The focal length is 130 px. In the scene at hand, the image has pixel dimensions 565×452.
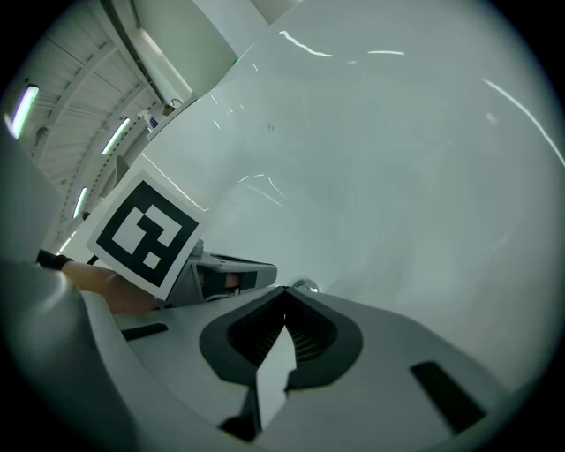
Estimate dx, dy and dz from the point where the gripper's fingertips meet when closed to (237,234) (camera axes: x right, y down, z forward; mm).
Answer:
(-163, -10, 360)

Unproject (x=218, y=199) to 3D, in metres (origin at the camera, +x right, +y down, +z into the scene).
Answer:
(-0.346, -0.123, 0.659)

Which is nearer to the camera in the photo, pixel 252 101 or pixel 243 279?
pixel 243 279

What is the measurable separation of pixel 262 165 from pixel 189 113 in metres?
0.580

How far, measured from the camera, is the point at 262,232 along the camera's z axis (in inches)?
16.28

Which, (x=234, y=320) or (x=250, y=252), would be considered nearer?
(x=234, y=320)

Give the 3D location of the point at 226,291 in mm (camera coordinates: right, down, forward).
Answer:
(-53, 64, 109)

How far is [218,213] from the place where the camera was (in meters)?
0.604

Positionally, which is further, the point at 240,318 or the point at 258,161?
the point at 258,161

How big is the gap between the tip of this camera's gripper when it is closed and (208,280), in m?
0.055

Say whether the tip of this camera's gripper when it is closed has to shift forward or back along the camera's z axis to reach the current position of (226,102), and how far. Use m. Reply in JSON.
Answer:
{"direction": "forward", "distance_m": 0.313}

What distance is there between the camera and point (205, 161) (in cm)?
63.9

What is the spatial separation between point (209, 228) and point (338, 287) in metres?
0.574

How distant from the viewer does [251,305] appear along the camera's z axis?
0.072m

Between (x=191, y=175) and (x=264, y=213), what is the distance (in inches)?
21.42

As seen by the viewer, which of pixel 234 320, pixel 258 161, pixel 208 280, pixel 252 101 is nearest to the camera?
pixel 234 320

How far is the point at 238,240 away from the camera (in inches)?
17.58

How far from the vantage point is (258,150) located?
485mm

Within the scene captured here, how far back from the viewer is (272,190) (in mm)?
468

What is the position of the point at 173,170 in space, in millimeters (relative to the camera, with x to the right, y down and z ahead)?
(-620, -289, 596)

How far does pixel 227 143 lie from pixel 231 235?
48.7 cm

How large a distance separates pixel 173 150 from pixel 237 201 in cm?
53.2

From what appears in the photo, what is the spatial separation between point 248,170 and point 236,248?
0.392 m

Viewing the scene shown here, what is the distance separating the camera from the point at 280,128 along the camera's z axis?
0.982 ft

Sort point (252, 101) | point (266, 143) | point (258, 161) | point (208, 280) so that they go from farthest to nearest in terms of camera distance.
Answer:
point (258, 161), point (266, 143), point (252, 101), point (208, 280)

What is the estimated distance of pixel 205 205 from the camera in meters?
0.655
